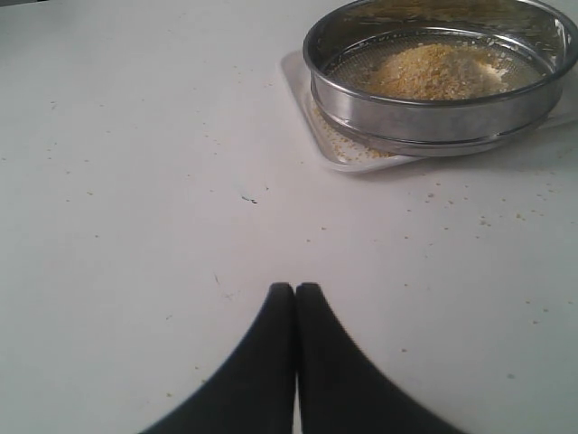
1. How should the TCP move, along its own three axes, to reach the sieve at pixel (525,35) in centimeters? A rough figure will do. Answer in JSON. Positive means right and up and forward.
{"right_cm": 21, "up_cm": 7, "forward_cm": 32}
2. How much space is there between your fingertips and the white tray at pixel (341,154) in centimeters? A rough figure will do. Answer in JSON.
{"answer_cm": 24}
